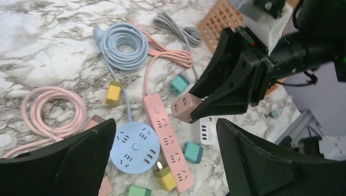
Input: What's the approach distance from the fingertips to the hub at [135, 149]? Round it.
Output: 0.08 metres
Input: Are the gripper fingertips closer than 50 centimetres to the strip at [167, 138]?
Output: Yes
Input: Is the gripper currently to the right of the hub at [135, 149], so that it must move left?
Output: Yes
